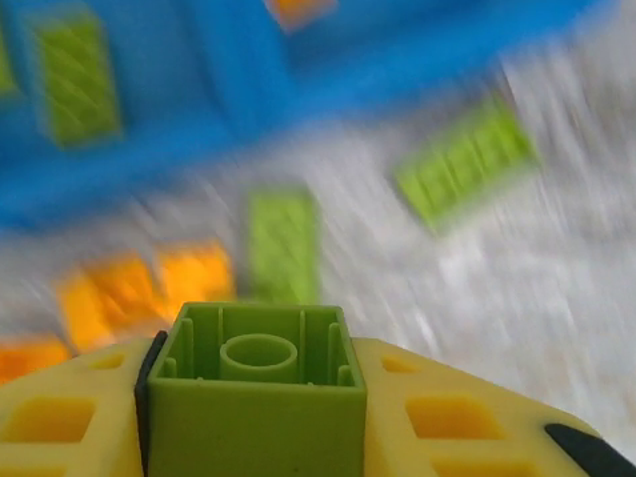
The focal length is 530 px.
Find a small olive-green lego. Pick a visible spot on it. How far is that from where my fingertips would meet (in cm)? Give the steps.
Where the fingertips would meet: at (251, 370), depth ~ 9.3 cm
Small olive-green lego: at (255, 387), depth ~ 7.1 cm
Forward = object depth - fingertip depth = 7.1 - 9.3 = -2.2 cm
Right of the fingertips ~ 0.0 cm
Down from the fingertips ~ -0.6 cm
Distance = sqrt(forward**2 + right**2 + down**2) = sqrt((-2.2)**2 + 0.0**2 + (-0.6)**2) = 2.3 cm
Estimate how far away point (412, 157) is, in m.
0.260
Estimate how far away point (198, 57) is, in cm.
27.3
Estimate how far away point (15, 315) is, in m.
0.250
